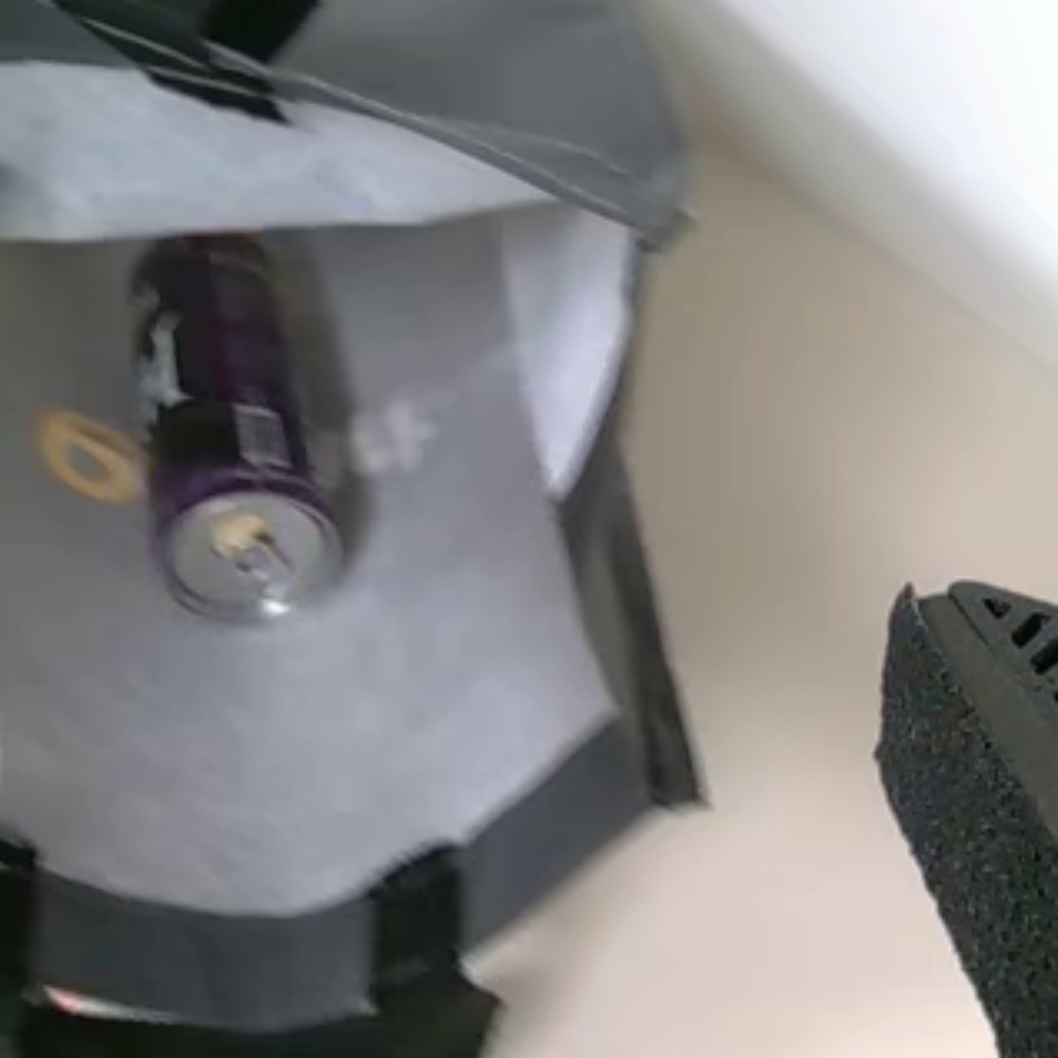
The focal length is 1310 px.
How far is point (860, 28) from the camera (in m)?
0.468
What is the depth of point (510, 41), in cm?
32.1
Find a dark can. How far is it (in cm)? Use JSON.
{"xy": [244, 527], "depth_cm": 39.2}
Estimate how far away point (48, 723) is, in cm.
35.0
